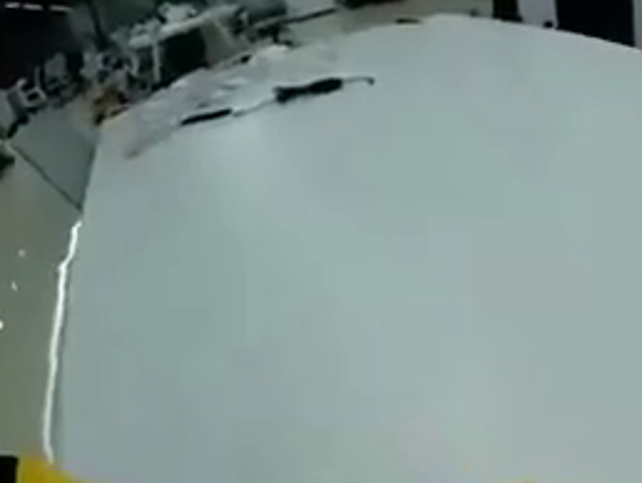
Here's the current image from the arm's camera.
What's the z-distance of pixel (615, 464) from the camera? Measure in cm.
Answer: 25.4
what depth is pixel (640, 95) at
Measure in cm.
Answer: 74.1
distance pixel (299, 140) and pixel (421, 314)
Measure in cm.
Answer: 49.3
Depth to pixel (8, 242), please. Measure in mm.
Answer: 3483
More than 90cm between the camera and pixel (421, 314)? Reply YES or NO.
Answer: NO
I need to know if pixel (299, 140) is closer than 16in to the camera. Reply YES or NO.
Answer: NO
